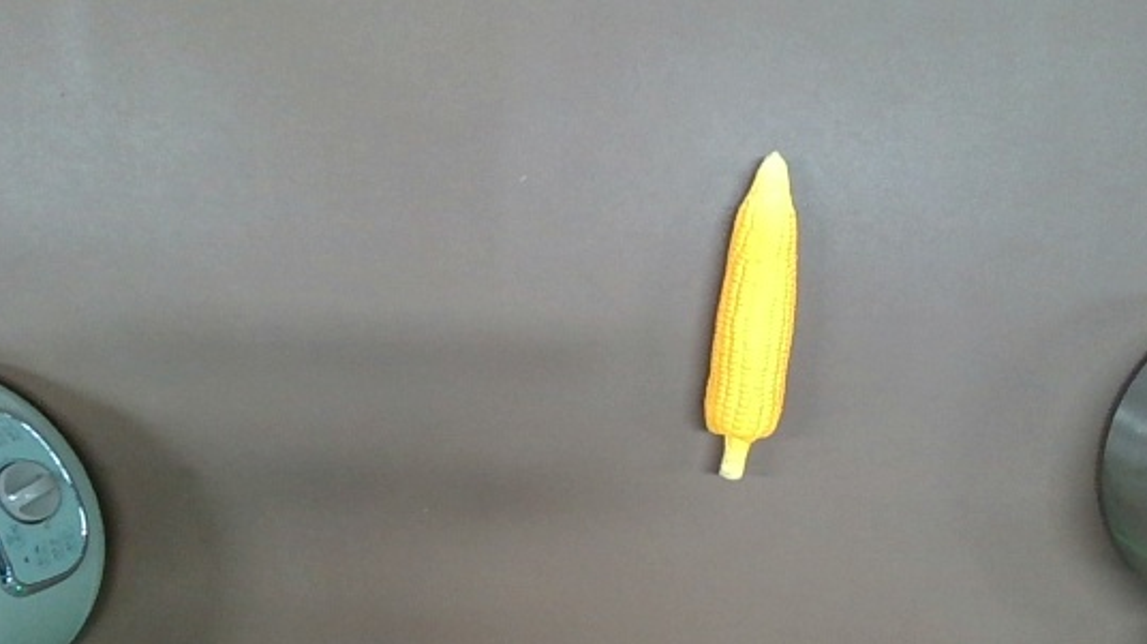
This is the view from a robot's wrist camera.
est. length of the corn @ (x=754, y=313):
21 centimetres
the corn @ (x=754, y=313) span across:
5 centimetres
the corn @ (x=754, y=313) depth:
51 centimetres
